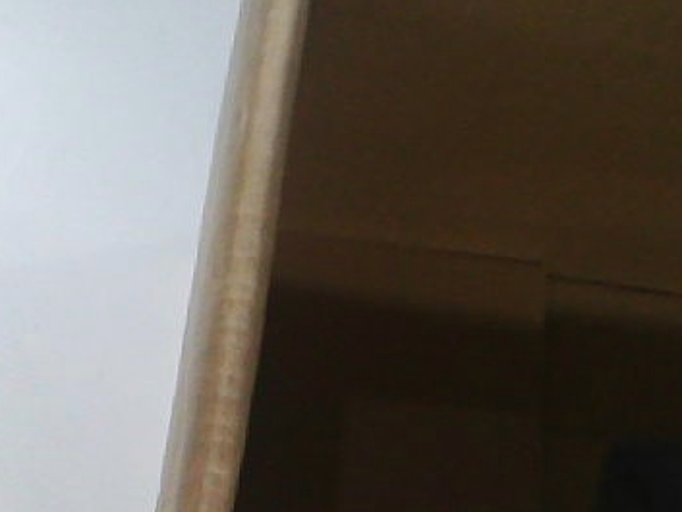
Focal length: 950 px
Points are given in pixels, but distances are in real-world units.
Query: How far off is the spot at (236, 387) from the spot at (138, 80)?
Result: about 13.1 in
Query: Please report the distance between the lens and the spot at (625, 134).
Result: about 12.7 in
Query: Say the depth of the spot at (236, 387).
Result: about 4.1 in
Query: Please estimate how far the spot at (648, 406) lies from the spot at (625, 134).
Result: about 5.8 in
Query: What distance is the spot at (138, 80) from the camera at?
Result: about 16.3 in
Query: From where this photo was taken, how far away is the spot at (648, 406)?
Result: about 16.5 in
